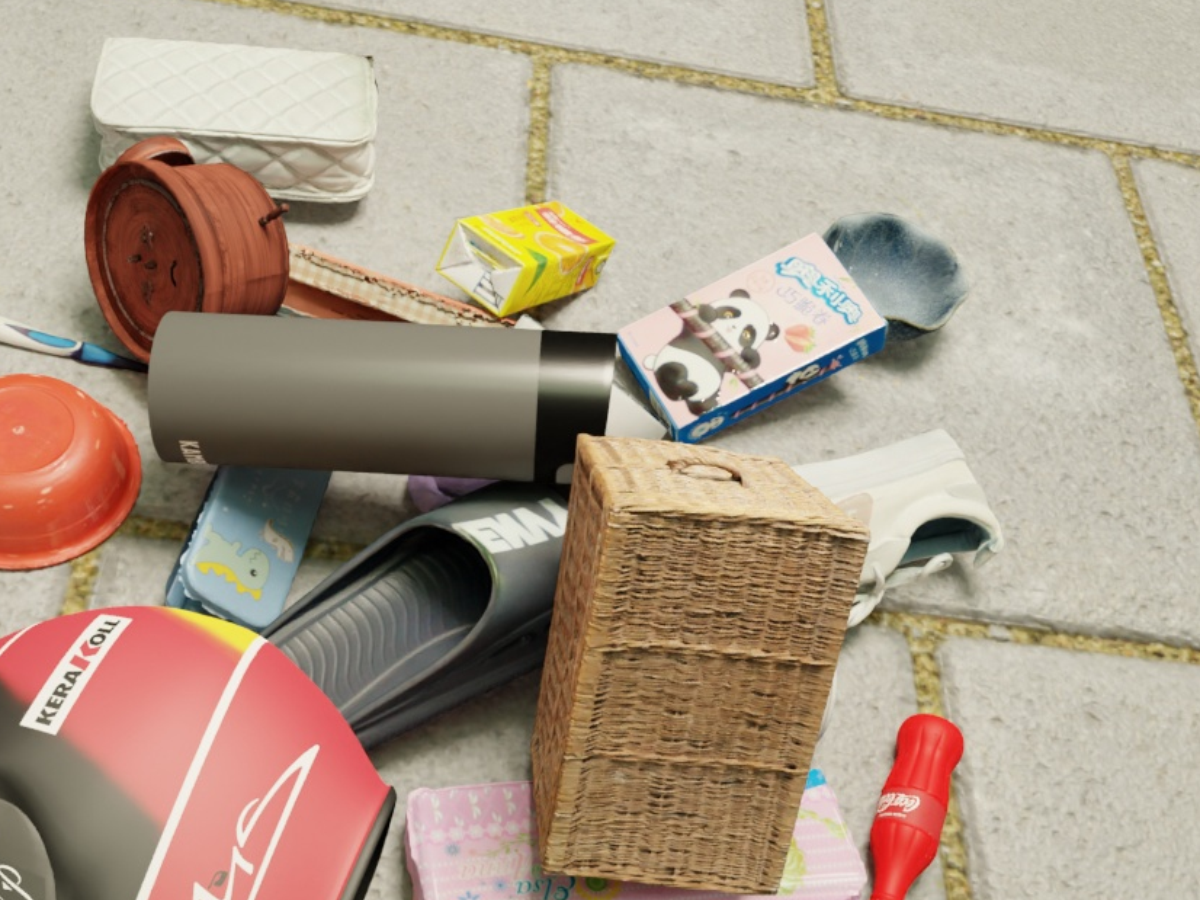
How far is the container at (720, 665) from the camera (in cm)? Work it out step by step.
Edge pixels: (729, 452), (662, 886)
True size parallel to the image plane ~ 20.7 cm
Size in the image = sqrt((729 - 662)**2 + (886 - 452)**2) = 439 px
Focal length ~ 1330 px
Distance from the camera = focal length * true size / size in the image = 1330 * 20.7 / 439 = 62.7 cm
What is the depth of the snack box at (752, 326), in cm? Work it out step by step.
Edge pixels: (642, 391), (856, 285)
True size parallel to the image plane ~ 15.7 cm
Size in the image = sqrt((856 - 642)**2 + (391 - 285)**2) = 239 px
Distance from the camera = focal length * true size / size in the image = 1330 * 15.7 / 239 = 87.4 cm
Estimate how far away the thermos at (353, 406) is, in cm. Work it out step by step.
Edge pixels: (149, 385), (607, 409)
True size parallel to the image plane ~ 24.8 cm
Size in the image = sqrt((607 - 149)**2 + (409 - 385)**2) = 459 px
Distance from the camera = focal length * true size / size in the image = 1330 * 24.8 / 459 = 71.9 cm
